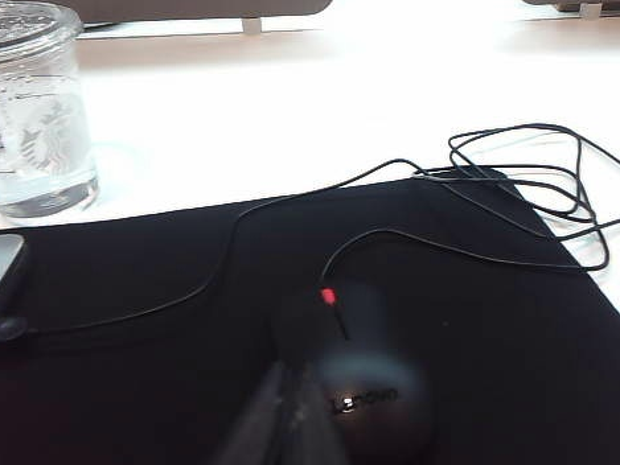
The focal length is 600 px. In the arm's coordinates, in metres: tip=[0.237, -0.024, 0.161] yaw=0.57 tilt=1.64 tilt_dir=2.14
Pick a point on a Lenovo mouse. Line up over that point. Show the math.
Lenovo mouse: at (335, 329)
Spot straight below the gripper: below the image
Offset right in the image ≈ -0.004 m
Offset up in the image ≈ 0.131 m
Image right, in the arm's axes = (cos(yaw), sin(yaw)) = (cos(0.57), sin(0.57)) = (0.842, 0.540)
Image up, in the arm's axes = (-sin(yaw), cos(yaw)) = (-0.540, 0.842)
Move = offset right · image right + offset up · image up = -0.004 · (0.842, 0.540) + 0.131 · (-0.540, 0.842) = (-0.074, 0.108) m
Goal = tip + move = (0.237, -0.024) + (-0.074, 0.108) = (0.163, 0.084) m
Distance to move = √((-0.074)² + 0.108²) = 0.131 m
Lined up already (within 0.02 m)? 0.131 ≥ 0.02, so no
